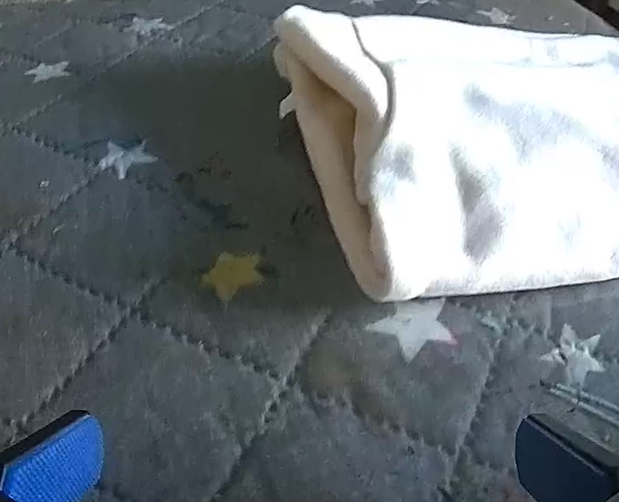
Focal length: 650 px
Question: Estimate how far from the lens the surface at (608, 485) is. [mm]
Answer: The distance between the lens and the surface at (608, 485) is 95 millimeters.

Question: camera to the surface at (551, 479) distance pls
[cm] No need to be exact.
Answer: The depth of the surface at (551, 479) is 11 centimeters.

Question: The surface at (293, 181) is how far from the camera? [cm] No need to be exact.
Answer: The distance from the camera to the surface at (293, 181) is 25 centimeters.

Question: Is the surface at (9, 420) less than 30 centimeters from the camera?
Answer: yep

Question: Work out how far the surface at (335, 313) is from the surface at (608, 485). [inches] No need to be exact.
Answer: The direct distance between the surface at (335, 313) and the surface at (608, 485) works out to 5 inches.

